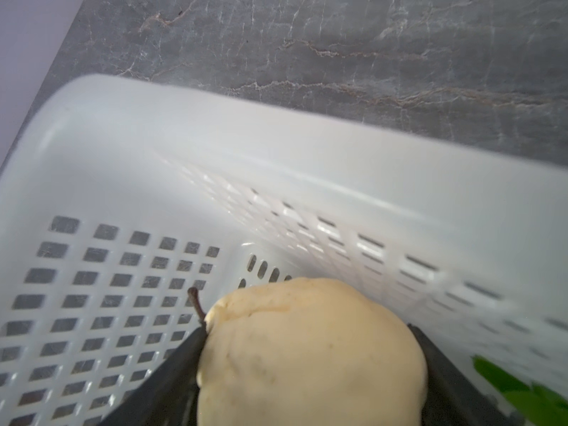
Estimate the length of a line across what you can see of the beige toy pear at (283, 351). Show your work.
Physical size ≈ 7.3 cm
Edges: (202, 351), (422, 351)
Apparent size = 422 − 202 = 220 px
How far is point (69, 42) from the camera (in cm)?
35.8
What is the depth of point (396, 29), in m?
0.157
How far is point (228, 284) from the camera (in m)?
0.158
